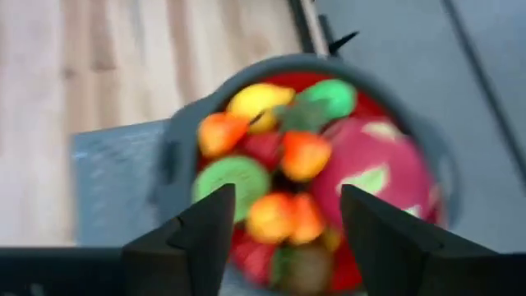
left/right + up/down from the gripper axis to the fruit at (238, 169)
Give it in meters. To line the gripper up with the fruit at (238, 169) in its own frame, it should move 0.028 meters to the left and 0.023 meters down.
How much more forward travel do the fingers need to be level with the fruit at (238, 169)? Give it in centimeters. 7.3 centimeters in the pointing direction.
